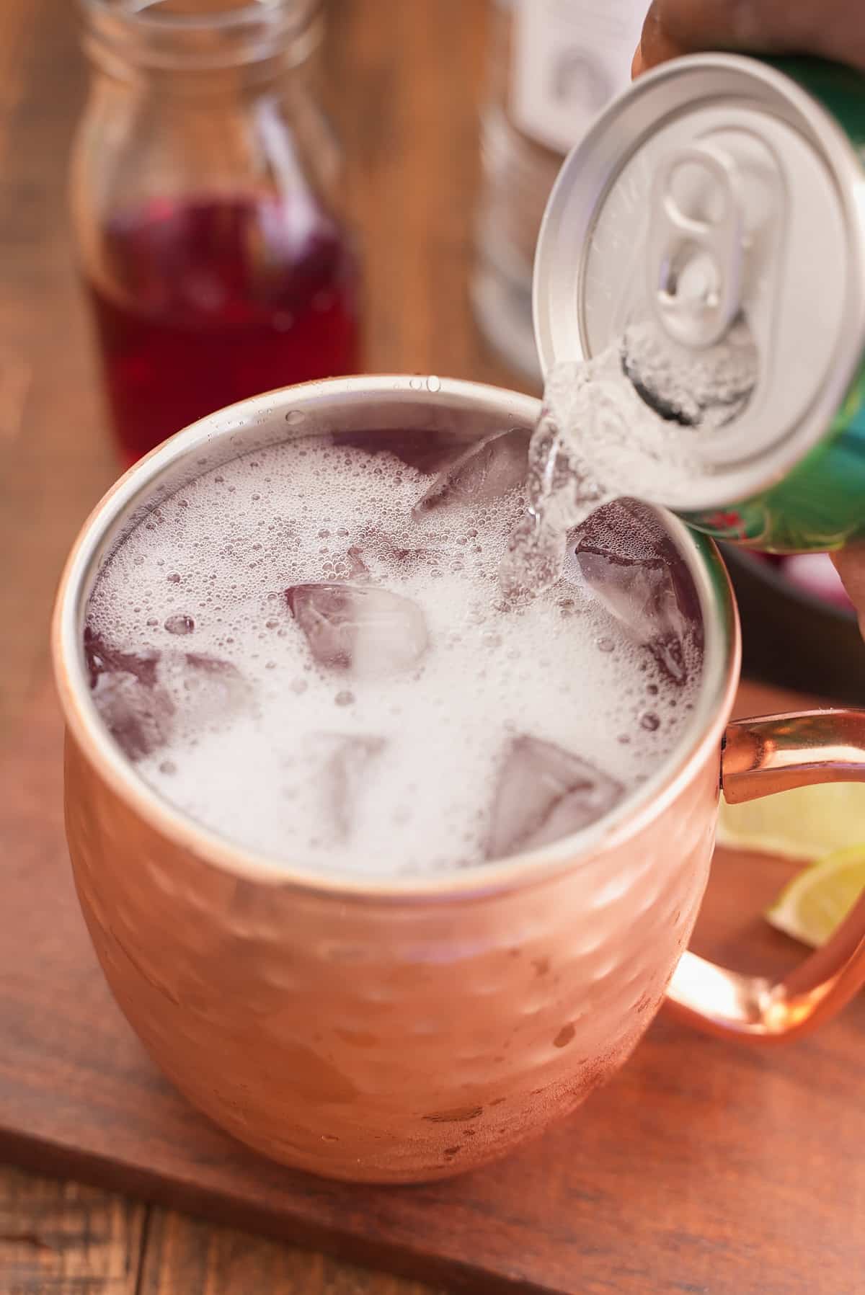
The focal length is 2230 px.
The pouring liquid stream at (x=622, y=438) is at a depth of 0.276 m.
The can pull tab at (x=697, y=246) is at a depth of 0.264 m.
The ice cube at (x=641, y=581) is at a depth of 0.295 m.
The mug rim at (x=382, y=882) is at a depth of 0.246 m.
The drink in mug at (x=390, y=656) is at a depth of 0.285 m.
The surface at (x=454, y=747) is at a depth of 0.274 m.
